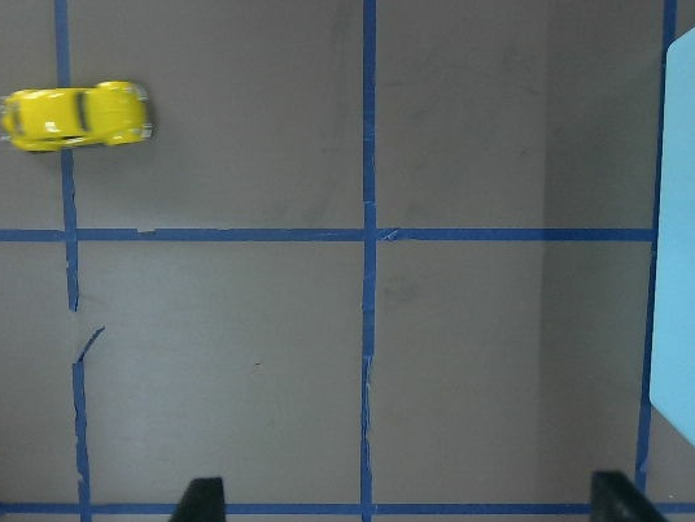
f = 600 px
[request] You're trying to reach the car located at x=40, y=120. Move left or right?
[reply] left
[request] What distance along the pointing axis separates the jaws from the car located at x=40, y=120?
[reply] approximately 0.308 m
